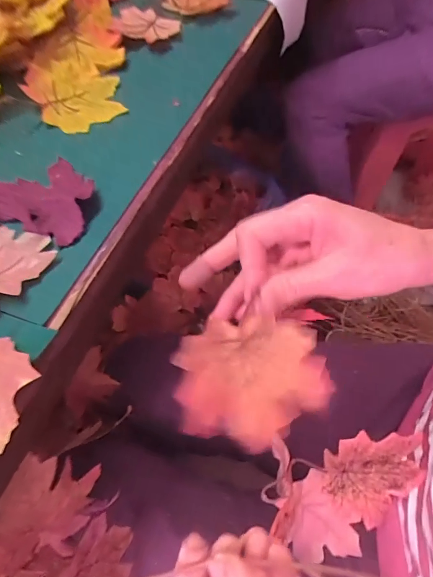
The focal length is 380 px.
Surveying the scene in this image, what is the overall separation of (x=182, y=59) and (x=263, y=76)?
336 millimetres

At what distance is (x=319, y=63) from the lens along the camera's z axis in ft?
2.219

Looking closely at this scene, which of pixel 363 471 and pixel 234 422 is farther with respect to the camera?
pixel 363 471

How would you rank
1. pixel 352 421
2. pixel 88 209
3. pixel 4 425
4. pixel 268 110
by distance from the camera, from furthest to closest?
pixel 268 110 > pixel 352 421 > pixel 88 209 > pixel 4 425

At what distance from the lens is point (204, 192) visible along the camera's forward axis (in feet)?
2.739

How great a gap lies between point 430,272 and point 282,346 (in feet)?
0.341

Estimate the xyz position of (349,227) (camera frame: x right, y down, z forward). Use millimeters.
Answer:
(80, -37, 227)

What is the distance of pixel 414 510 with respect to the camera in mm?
285

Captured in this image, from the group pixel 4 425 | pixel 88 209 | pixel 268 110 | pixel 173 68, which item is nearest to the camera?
pixel 4 425

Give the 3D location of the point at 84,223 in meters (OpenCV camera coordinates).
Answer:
(-0.093, -0.045, 0.263)

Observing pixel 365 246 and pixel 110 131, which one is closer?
pixel 365 246

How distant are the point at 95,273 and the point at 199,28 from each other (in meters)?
0.336

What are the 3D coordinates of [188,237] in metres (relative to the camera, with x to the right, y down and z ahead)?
(-0.062, -0.113, 0.841)

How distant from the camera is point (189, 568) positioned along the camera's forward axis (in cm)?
20.3

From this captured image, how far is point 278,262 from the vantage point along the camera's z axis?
0.246m

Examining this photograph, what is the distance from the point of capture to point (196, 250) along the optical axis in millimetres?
837

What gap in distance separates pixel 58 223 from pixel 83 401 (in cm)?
22.4

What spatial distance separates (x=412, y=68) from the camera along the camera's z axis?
2.164 ft

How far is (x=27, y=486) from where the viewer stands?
262mm

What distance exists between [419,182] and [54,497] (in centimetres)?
132.6

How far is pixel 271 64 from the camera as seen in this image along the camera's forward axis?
0.651 meters

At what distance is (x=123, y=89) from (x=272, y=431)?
33.1 cm

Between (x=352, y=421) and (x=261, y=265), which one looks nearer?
(x=261, y=265)
